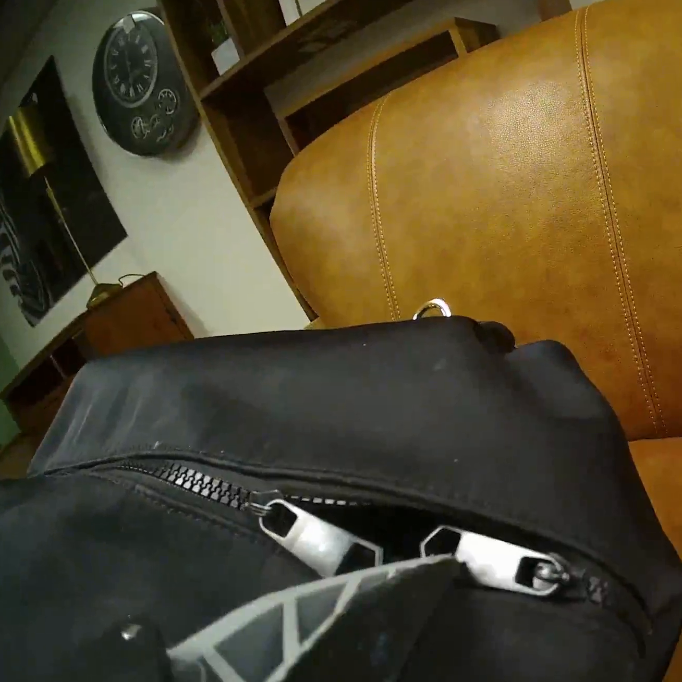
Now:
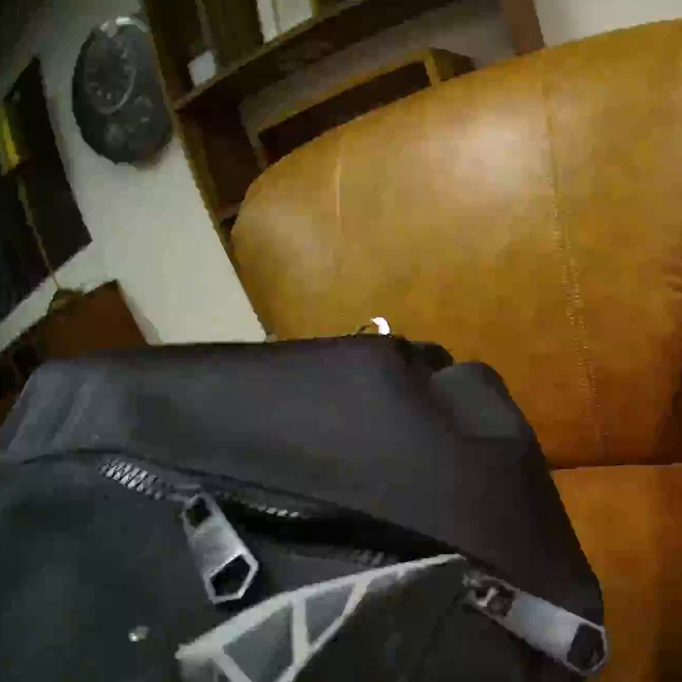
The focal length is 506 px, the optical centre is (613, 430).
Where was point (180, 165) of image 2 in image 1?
[210, 153]
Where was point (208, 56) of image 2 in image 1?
[230, 44]
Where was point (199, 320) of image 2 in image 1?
[243, 310]
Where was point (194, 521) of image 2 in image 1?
[276, 528]
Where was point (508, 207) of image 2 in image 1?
[549, 176]
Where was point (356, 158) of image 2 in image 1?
[391, 135]
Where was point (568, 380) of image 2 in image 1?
[617, 352]
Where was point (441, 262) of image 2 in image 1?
[484, 236]
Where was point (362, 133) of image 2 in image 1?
[395, 109]
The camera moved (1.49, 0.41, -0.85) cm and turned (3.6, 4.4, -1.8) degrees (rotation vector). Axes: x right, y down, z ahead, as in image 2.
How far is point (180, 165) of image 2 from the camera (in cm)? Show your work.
In image 1: (210, 153)
Lens distortion: too large to triangulate
Depth by eye ≈ 157.5 cm
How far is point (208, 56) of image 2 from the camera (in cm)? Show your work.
In image 1: (230, 44)
Lens distortion: too large to triangulate
Depth by eye ≈ 116.9 cm
